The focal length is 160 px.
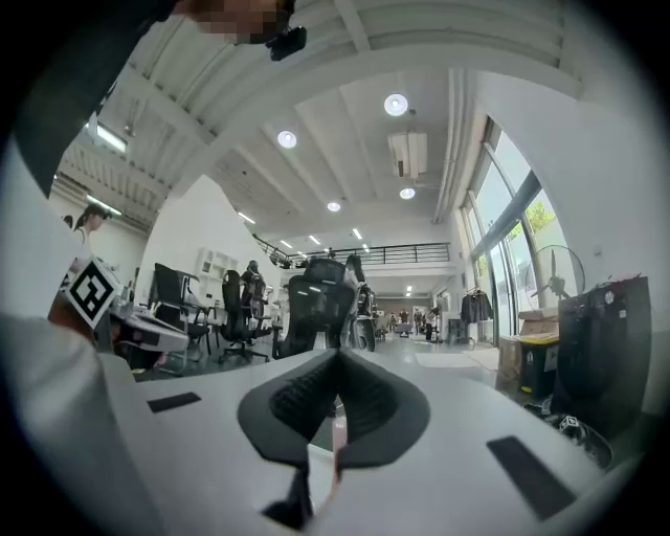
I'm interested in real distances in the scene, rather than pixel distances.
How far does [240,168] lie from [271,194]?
1966 mm

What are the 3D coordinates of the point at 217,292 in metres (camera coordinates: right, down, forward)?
(-3.196, 0.532, 3.555)

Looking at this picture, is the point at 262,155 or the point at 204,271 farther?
the point at 262,155

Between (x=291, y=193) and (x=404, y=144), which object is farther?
(x=291, y=193)

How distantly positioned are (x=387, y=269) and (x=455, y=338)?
3.768 meters

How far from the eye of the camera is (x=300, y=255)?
8670 mm

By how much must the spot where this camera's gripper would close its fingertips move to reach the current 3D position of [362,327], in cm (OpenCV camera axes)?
(29.2, 60.9, 173.9)

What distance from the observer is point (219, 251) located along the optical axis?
367.7 cm

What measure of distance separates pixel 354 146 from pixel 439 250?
5384 millimetres

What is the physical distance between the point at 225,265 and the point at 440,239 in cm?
813.0

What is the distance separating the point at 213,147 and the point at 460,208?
7413mm

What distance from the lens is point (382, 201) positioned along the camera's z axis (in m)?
7.016

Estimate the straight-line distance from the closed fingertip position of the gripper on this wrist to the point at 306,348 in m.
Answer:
1.084

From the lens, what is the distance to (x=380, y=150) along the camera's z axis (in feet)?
15.071

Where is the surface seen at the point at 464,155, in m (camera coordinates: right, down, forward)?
(3.583, -3.351, 3.213)

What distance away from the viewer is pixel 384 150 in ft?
14.957

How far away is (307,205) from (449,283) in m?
7.857

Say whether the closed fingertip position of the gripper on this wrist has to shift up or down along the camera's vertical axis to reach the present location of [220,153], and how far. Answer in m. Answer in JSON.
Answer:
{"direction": "up", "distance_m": 1.559}

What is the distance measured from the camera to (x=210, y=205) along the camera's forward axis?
130.65 inches

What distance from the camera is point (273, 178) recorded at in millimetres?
6230

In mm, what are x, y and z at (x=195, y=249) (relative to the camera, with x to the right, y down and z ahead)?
(-3406, -537, 2984)

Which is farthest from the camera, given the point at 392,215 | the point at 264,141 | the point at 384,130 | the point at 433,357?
the point at 392,215

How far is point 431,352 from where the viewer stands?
3.468 m

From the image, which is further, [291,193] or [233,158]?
[291,193]

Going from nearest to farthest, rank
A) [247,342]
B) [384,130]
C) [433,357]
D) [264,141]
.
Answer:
[247,342] < [433,357] < [384,130] < [264,141]

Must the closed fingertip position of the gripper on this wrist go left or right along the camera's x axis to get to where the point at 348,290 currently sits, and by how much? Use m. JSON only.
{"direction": "right", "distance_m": 0.078}

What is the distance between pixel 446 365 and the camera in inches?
90.08
